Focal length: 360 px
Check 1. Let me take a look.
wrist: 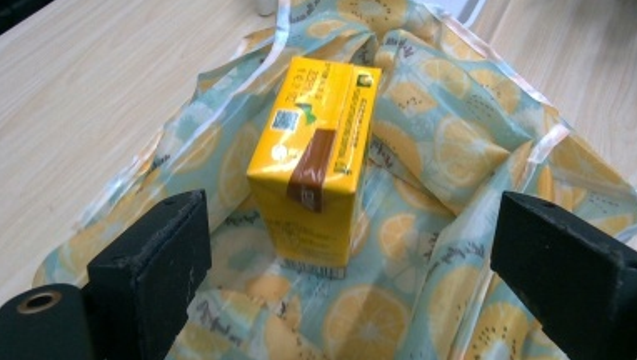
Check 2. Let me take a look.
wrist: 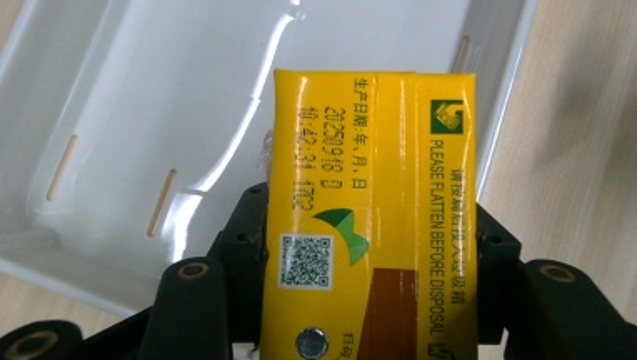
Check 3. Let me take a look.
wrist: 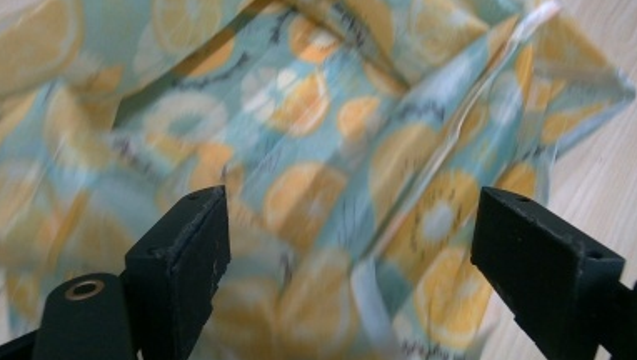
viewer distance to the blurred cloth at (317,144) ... 20.1 cm
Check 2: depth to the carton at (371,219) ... 7.1 cm
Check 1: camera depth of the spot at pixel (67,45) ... 33.8 cm
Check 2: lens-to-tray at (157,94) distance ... 19.0 cm
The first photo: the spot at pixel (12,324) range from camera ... 5.4 cm
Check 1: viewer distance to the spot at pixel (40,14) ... 36.4 cm
